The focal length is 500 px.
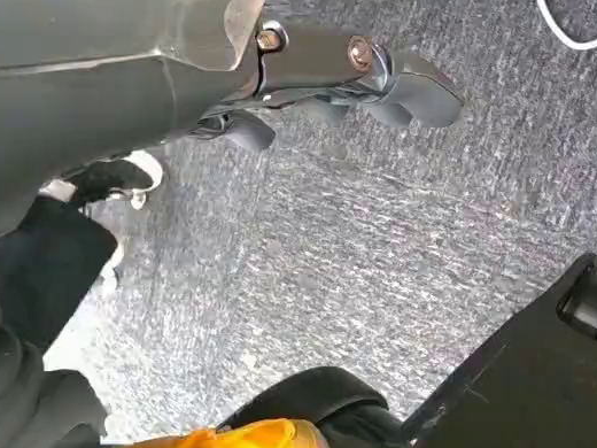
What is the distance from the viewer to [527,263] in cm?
35.4

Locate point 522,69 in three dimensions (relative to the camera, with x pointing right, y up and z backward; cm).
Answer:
(16.4, 11.2, -35.2)

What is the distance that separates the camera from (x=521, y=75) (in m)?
0.353

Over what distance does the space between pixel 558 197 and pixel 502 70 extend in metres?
0.103

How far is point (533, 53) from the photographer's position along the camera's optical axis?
13.69 inches

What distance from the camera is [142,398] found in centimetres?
69.4

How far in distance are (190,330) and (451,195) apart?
0.375 meters

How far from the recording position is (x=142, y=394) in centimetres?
69.4

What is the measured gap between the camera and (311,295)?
49.1cm

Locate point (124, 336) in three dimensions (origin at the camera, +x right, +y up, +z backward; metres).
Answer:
(-0.243, -0.159, -0.711)

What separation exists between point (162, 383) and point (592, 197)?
55.9cm

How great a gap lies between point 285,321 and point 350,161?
18.0cm

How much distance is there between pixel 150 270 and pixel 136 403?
20.3 cm

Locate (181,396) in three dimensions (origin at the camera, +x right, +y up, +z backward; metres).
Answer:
(-0.148, -0.222, -0.637)

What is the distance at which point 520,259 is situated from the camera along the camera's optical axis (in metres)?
0.357

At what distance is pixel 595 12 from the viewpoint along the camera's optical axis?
1.055 ft

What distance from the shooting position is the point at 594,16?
322 mm
